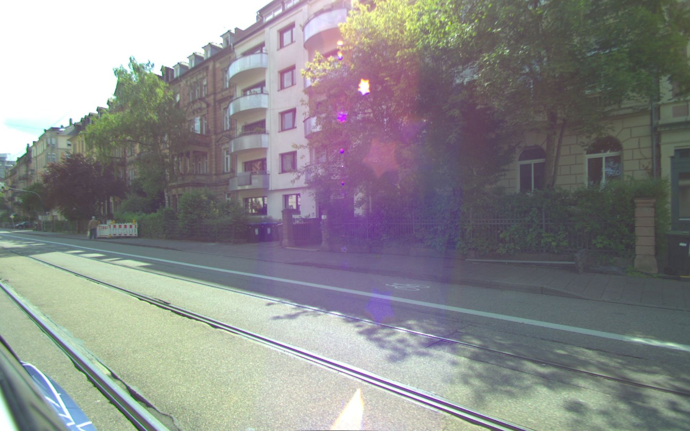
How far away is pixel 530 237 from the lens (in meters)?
9.78

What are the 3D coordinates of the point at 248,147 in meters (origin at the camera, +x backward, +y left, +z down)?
(-26.36, 6.67, -4.76)

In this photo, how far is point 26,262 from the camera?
1298cm

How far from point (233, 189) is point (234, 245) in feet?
31.0

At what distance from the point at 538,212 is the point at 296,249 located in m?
9.60

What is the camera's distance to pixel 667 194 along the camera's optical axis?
27.9 ft

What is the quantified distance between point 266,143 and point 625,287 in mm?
23073

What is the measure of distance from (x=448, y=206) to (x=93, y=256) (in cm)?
1426

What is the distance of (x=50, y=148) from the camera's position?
251ft

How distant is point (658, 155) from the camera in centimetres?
1239

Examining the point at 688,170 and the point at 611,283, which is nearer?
the point at 611,283

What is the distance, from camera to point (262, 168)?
27.5 m

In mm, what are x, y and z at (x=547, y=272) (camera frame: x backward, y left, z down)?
(-8650, -5016, 1364)

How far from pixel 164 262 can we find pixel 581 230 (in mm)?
12963

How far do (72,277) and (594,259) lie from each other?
1332 centimetres

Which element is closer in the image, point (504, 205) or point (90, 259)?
point (504, 205)

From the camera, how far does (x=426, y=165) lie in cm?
1124

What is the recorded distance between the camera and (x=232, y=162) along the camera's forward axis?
98.8ft

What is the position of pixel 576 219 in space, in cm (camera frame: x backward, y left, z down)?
(-889, -587, 14)

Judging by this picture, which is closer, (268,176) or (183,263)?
(183,263)

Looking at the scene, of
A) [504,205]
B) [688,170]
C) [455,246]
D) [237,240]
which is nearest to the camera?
[504,205]

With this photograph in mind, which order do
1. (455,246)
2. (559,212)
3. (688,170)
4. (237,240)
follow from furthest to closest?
(237,240) → (688,170) → (455,246) → (559,212)

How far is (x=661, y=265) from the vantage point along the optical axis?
787cm
